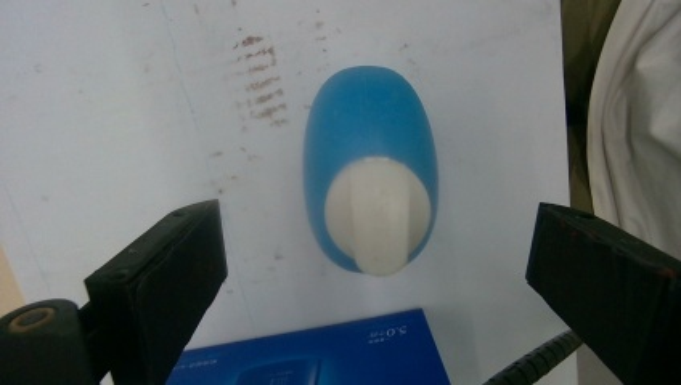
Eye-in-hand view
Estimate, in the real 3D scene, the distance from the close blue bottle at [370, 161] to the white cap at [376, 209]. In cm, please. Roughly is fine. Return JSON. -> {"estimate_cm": 2}
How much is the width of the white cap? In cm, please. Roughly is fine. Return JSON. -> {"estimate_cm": 3}
